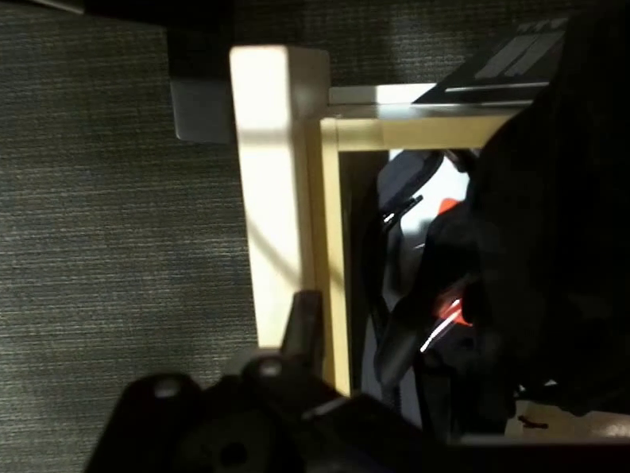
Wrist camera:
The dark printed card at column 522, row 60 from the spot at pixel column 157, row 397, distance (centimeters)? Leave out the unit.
24.6

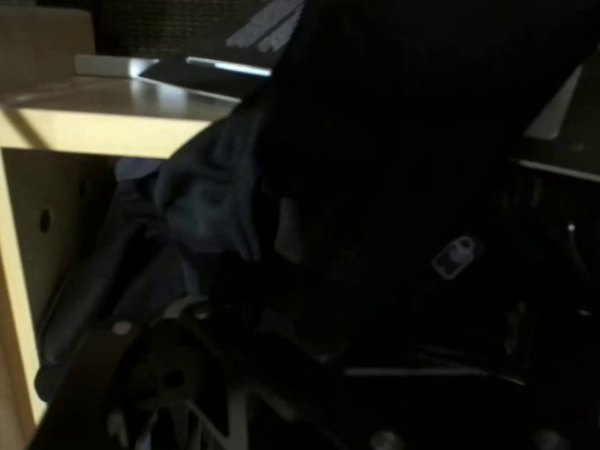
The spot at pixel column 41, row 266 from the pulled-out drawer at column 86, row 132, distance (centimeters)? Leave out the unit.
5.9

